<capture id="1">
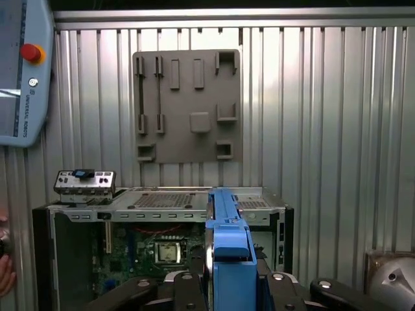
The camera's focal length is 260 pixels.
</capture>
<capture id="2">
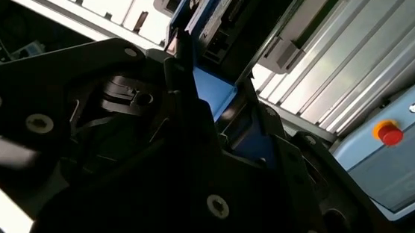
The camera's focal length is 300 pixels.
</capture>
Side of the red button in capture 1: left.
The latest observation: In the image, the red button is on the right.
